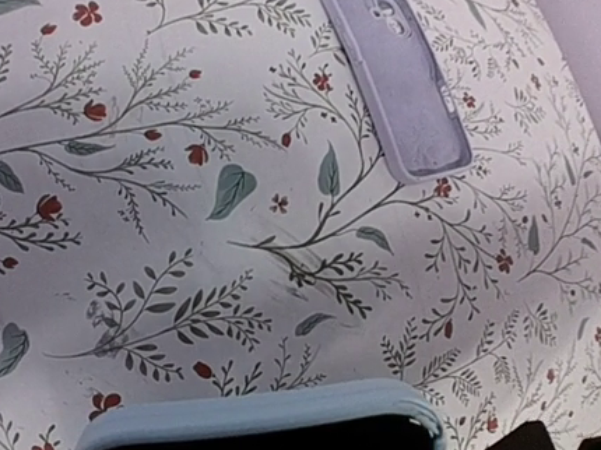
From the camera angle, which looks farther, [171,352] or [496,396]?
[496,396]

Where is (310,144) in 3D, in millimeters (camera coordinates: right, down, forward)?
(6, -45, 266)

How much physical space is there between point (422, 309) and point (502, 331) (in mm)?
80

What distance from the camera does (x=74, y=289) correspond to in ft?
0.618

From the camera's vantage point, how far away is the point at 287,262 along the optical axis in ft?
0.791

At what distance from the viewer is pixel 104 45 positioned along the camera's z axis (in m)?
0.220

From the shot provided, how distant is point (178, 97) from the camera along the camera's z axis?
0.765 feet

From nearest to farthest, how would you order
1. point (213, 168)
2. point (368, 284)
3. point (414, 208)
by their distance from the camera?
1. point (213, 168)
2. point (368, 284)
3. point (414, 208)

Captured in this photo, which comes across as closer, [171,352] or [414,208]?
[171,352]

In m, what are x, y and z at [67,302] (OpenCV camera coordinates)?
(-0.100, 0.033, 0.186)

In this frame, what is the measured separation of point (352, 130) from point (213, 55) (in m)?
0.094

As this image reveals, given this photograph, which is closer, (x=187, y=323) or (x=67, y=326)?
(x=67, y=326)

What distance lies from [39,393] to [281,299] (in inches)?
4.85

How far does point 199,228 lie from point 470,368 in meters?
0.194

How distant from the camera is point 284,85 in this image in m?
0.267

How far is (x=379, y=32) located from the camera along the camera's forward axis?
0.309 meters

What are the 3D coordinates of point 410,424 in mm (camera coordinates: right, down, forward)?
(22, 38, 86)

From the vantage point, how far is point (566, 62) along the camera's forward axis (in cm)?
49.6

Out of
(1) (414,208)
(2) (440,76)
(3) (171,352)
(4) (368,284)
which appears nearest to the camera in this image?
(3) (171,352)

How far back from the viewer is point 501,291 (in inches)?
12.49

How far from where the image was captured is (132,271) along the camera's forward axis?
0.203m

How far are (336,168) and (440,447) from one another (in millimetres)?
199

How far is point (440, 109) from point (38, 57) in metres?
0.251
